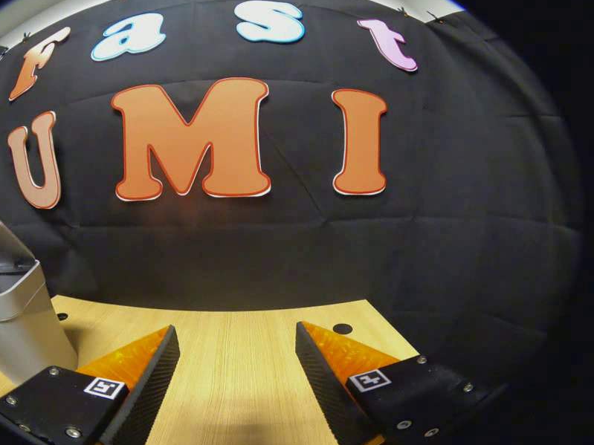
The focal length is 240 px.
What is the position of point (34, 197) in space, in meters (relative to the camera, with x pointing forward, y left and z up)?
(0.339, 0.683, 0.081)

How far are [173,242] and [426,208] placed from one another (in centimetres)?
69.5

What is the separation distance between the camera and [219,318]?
561mm

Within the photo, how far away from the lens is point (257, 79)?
453mm

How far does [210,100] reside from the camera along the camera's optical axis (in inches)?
16.99

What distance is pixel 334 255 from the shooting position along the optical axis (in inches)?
23.89

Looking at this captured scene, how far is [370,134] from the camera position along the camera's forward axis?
54.2 cm

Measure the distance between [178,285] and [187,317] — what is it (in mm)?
106

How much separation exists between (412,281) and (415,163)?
16.01 inches

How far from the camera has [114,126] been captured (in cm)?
38.5

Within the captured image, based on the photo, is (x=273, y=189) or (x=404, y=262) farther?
(x=404, y=262)

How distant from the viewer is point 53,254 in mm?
404

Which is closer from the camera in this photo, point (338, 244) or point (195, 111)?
point (195, 111)

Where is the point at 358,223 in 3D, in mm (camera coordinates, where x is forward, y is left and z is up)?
(594, -158, -4)

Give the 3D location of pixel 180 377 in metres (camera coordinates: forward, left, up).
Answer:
(0.326, 0.194, -0.345)

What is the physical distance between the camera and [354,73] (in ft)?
1.657

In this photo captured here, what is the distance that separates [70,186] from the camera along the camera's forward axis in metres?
0.382

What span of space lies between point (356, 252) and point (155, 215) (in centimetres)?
51.1

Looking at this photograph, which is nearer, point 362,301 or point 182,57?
point 182,57

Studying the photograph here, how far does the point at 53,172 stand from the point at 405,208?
94.0cm

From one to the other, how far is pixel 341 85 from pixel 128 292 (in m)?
0.849
